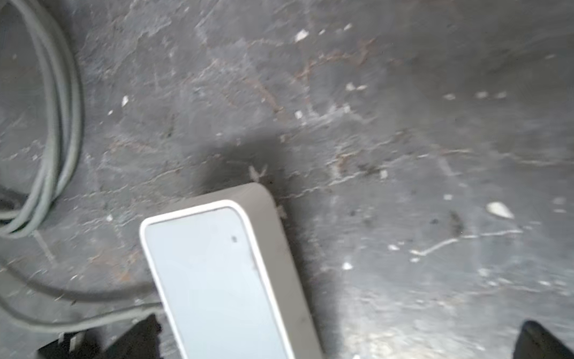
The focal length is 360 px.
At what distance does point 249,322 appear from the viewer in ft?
0.613

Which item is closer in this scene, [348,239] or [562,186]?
[562,186]

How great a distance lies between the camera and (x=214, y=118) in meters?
0.218

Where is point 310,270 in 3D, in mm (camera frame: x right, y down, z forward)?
(14, 44, 198)

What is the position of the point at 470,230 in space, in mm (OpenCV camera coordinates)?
(81, 21, 152)

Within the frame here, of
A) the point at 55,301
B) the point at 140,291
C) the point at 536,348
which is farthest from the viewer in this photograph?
the point at 55,301

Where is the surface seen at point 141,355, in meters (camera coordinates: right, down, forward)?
(-0.032, 0.037, 0.094)

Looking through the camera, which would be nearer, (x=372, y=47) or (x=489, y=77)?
(x=489, y=77)

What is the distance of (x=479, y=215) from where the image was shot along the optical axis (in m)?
0.149

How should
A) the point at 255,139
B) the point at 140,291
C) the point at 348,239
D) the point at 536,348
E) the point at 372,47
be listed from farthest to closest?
the point at 140,291 → the point at 255,139 → the point at 348,239 → the point at 372,47 → the point at 536,348

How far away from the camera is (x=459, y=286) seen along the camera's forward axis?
0.158 m

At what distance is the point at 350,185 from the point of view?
17.9 centimetres

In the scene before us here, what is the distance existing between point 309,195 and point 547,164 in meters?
0.111

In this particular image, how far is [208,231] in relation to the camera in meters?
0.181

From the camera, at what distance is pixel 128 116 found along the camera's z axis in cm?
25.6

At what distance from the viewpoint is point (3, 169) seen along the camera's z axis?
1.126ft

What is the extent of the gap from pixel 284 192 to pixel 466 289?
0.100m

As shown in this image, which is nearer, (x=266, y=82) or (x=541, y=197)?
(x=541, y=197)

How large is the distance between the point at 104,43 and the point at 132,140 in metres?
0.067

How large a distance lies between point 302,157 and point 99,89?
16.5cm

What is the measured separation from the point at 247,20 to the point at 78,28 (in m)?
0.146

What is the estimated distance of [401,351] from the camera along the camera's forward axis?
0.581 feet

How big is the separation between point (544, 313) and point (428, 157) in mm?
76
